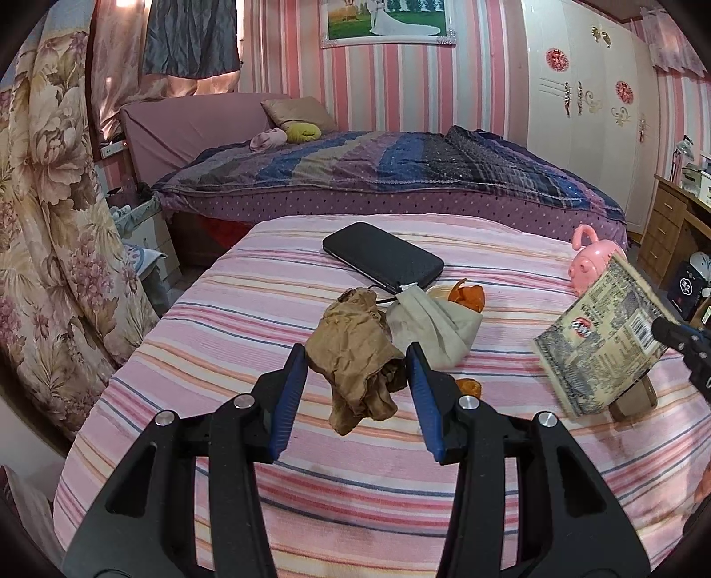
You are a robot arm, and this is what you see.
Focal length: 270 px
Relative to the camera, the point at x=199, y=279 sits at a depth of 33.9 cm.
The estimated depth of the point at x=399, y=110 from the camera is 228.5 cm.
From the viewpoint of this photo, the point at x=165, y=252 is 115.6 cm away.
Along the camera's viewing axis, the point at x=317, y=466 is 15.0 cm out.
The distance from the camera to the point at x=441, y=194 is 78.0 cm.
